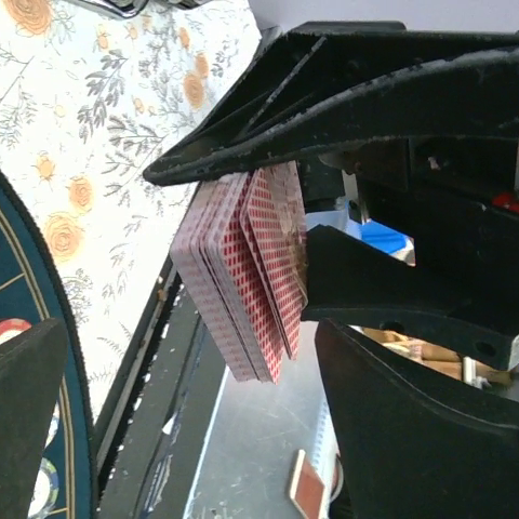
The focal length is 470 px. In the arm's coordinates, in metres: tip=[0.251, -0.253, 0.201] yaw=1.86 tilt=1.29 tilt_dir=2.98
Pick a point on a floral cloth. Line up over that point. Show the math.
Floral cloth: pixel (78, 89)
Going straight down, the gripper lands at: (193, 322)
Offset right in the image ~ 0.107 m (measured parallel to the ground, though from here the point appears left of the landing spot)
Offset up in the image ~ 0.194 m
Image right, in the arm's axes = (cos(yaw), sin(yaw)) = (cos(1.86), sin(1.86)) = (-0.285, 0.958)
Image up, in the arm's axes = (-sin(yaw), cos(yaw)) = (-0.958, -0.285)
Move = offset right * image right + offset up * image up = 0.107 * (-0.285, 0.958) + 0.194 * (-0.958, -0.285) = (-0.216, 0.047) m
Target = tip + move = (0.251, -0.253) + (-0.216, 0.047) = (0.035, -0.206) m
Length of the move = sqrt((-0.216)**2 + 0.047**2) = 0.221 m
Lined up to begin with (within 0.02 m)? 0.221 >= 0.02, so no
